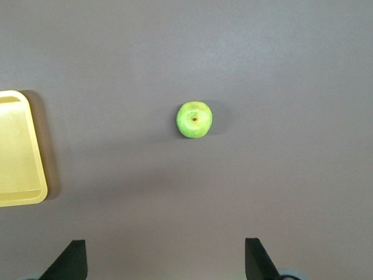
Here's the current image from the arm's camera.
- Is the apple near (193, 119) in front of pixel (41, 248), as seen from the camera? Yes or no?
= yes
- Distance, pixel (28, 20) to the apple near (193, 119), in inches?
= 16.6
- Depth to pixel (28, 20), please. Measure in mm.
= 581
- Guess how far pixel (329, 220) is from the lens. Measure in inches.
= 25.6
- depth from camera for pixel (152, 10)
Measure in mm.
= 573
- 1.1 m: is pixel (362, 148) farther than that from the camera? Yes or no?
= no
